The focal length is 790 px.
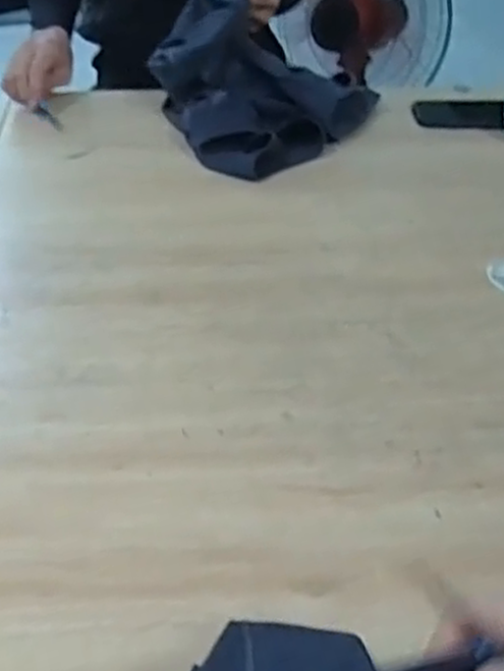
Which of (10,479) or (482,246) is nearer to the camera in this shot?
(10,479)

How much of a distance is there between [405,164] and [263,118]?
20.7 cm

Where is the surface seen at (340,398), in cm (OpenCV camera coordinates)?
(7.6, 5.4, 69.3)

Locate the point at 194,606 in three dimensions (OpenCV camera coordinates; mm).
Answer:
(-39, 180, 543)

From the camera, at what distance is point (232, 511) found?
1.988 feet

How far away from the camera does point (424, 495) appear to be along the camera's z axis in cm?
61.9

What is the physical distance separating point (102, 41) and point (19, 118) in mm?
383

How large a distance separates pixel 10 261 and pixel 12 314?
0.09 metres

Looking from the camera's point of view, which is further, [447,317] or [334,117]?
[334,117]

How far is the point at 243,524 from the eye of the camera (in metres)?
0.60

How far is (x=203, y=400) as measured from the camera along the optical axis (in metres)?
0.69

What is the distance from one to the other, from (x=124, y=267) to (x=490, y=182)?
1.536 ft

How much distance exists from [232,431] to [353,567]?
151 mm

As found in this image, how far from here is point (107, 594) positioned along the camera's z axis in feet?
1.79

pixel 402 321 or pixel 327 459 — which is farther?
pixel 402 321

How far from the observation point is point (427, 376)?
71.9 centimetres

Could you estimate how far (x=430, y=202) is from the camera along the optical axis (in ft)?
3.00

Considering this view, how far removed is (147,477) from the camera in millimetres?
626

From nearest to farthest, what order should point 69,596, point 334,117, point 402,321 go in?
point 69,596, point 402,321, point 334,117

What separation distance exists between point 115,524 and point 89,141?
0.60 metres

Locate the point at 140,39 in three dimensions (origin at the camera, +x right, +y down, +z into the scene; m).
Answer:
(-0.202, -0.536, 1.381)

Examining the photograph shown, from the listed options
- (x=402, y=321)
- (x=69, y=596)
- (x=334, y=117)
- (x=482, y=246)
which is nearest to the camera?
(x=69, y=596)

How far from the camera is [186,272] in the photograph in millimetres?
819
